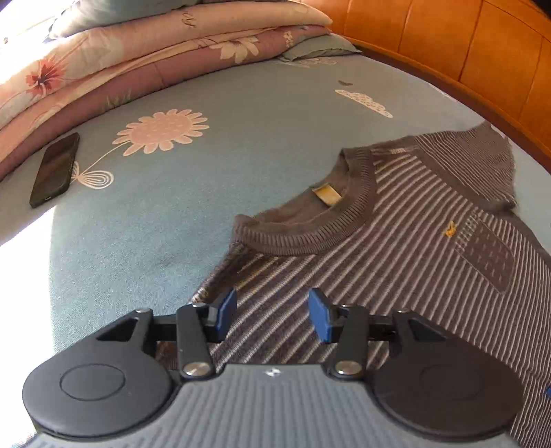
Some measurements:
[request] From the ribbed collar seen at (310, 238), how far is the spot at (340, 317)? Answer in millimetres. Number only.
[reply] 140
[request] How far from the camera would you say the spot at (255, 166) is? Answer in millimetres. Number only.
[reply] 297
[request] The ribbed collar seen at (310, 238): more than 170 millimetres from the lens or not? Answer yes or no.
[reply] Yes.
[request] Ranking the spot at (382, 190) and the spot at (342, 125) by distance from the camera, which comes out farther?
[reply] spot at (342, 125)
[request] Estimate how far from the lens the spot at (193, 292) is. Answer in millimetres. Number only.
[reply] 193
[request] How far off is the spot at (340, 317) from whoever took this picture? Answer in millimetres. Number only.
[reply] 96
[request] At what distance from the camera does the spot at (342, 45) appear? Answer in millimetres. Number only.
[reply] 750
